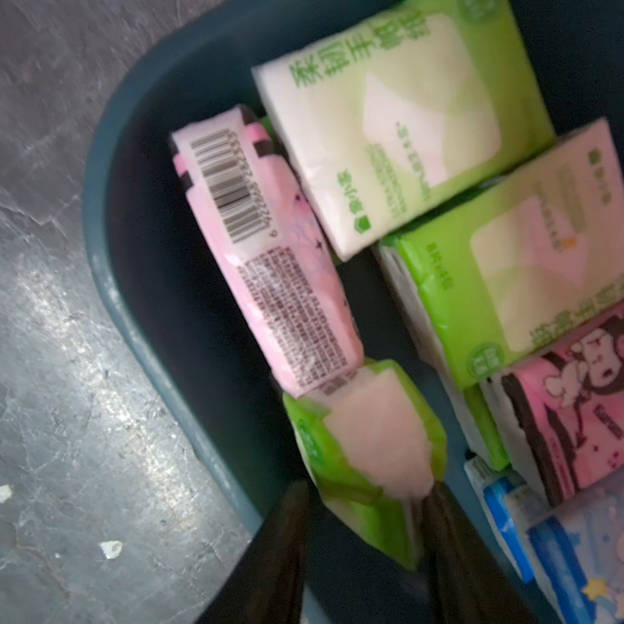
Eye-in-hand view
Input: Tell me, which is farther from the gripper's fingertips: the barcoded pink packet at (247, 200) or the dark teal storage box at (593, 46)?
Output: dark teal storage box
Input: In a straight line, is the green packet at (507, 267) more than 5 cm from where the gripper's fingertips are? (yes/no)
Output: Yes
